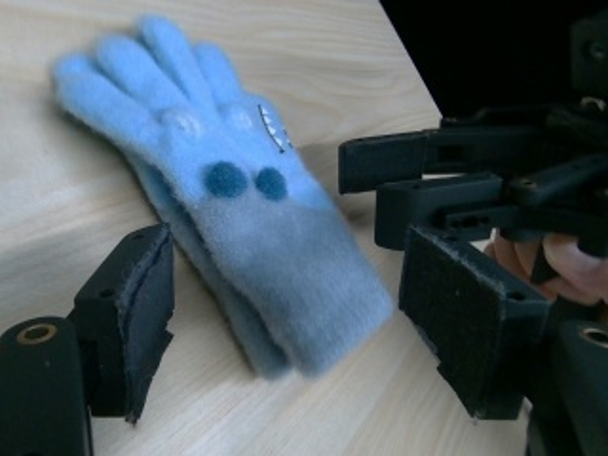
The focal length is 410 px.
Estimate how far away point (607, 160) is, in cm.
14.4
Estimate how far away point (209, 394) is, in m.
0.12
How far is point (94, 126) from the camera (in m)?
0.12
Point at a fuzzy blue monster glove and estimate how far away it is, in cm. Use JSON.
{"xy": [152, 90], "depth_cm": 13.3}
